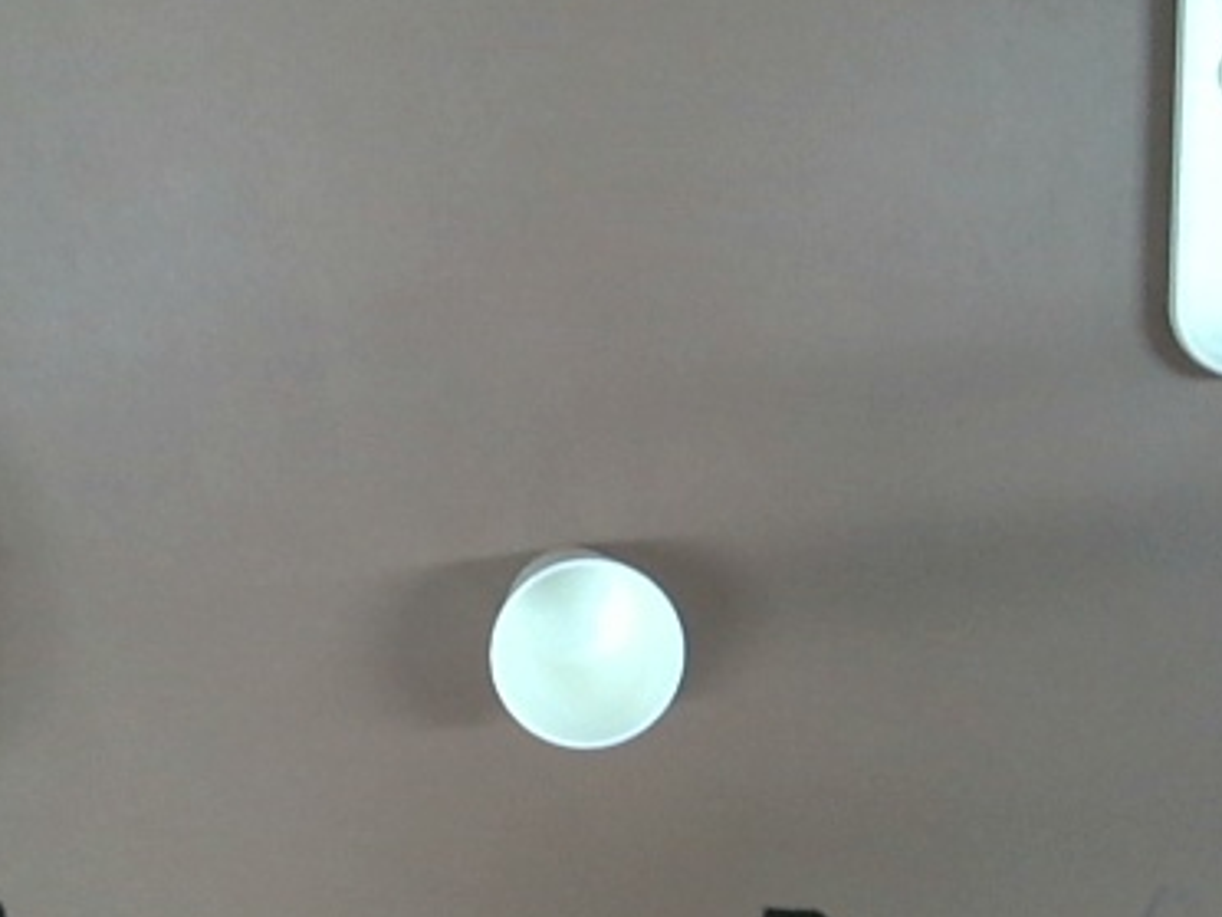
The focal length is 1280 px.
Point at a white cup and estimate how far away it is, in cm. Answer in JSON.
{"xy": [589, 639], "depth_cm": 50.6}
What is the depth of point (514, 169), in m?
0.560
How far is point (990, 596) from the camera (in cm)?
58.9
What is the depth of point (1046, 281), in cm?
56.7
